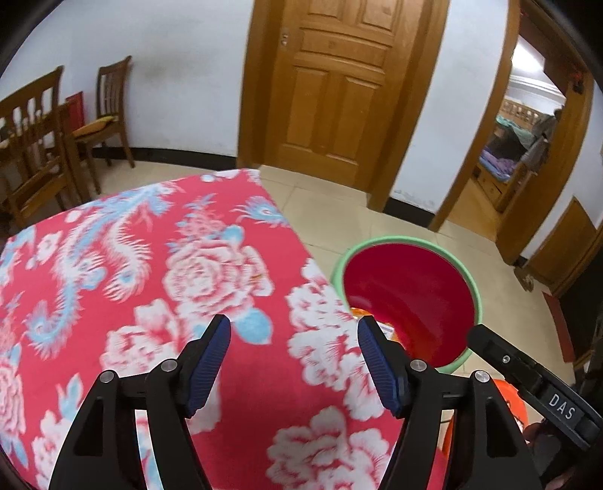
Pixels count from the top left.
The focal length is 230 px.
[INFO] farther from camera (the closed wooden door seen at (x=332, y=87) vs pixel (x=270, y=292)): The closed wooden door seen at (x=332, y=87)
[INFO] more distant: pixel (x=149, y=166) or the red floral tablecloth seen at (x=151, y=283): Pixel (x=149, y=166)
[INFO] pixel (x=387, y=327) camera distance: 18 in
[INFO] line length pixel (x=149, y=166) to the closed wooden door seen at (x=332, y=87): 56 in
